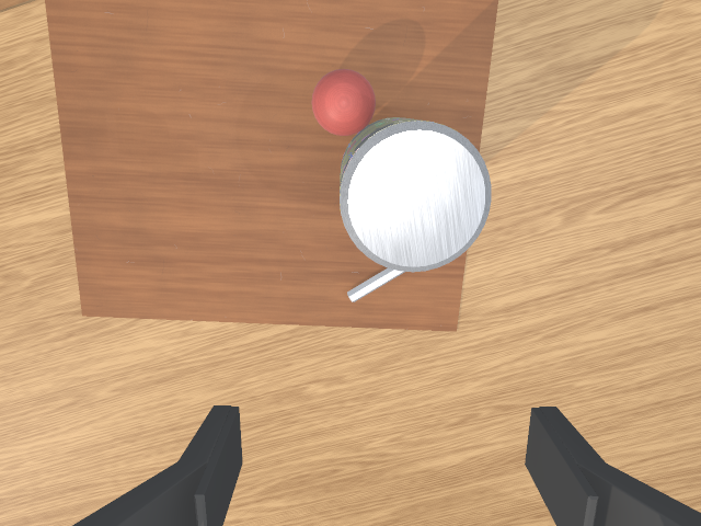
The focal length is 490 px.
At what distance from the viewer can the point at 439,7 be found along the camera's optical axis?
311mm

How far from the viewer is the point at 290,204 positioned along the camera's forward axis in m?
0.346

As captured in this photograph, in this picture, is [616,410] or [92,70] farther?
[616,410]

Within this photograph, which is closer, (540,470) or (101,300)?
(540,470)

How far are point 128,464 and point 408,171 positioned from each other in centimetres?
34.8

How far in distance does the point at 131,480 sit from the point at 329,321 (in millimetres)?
222

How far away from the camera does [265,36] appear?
0.314m

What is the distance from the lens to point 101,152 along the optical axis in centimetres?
33.4

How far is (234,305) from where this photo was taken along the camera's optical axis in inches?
14.50

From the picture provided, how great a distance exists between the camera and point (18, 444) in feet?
1.323

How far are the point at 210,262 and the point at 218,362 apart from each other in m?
0.082

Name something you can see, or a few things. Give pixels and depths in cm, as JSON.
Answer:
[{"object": "can", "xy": [413, 193], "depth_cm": 23.5}, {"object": "ball", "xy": [343, 102], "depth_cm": 28.9}]

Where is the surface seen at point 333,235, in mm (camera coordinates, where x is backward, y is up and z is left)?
(-353, 20, 12)

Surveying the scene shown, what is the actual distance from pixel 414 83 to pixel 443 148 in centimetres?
11.5

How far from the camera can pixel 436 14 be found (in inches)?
12.28

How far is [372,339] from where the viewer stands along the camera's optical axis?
380 mm

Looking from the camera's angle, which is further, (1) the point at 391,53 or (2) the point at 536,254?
(2) the point at 536,254

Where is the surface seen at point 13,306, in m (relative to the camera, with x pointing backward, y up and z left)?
(-0.367, -0.032, 0.251)
